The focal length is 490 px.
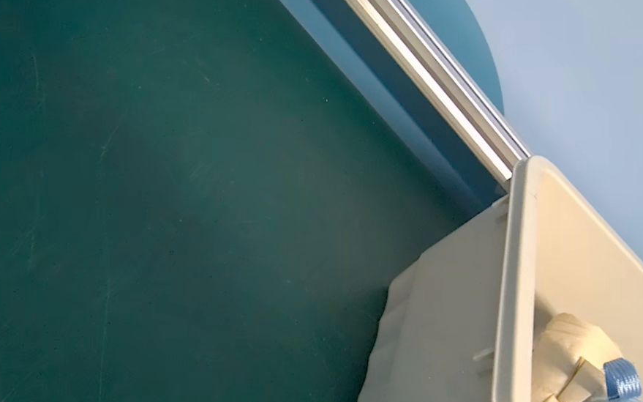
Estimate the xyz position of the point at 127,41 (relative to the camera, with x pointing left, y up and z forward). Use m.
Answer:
(0.136, 0.102, 0.334)

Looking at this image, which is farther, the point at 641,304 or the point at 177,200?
the point at 641,304

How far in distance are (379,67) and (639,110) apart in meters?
0.214

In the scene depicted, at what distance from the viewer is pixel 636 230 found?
48.6 centimetres

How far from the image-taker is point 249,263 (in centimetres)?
31.9

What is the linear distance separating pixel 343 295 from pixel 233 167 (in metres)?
0.118

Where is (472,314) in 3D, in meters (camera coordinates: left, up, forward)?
(-0.079, -0.058, 0.271)

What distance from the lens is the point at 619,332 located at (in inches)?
15.23

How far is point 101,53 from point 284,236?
0.549 ft

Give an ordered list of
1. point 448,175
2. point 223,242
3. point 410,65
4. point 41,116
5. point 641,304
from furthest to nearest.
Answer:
point 448,175 → point 410,65 → point 641,304 → point 223,242 → point 41,116

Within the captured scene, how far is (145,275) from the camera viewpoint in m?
0.269

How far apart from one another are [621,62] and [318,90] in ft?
0.790

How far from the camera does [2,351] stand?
0.210 meters

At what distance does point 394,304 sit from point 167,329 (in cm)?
17.1

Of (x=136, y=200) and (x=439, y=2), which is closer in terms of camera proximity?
(x=136, y=200)

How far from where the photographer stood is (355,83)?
0.487 meters

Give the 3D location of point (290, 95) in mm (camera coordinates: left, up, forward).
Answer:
(29, 81, 418)

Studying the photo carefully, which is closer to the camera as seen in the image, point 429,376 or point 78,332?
point 78,332

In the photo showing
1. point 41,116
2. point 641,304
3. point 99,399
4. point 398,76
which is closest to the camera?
point 99,399

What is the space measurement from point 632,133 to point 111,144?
0.418 metres

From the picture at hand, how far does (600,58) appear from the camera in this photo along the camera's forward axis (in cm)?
42.7

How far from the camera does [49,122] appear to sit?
0.272m

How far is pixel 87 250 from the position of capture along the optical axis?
0.255m
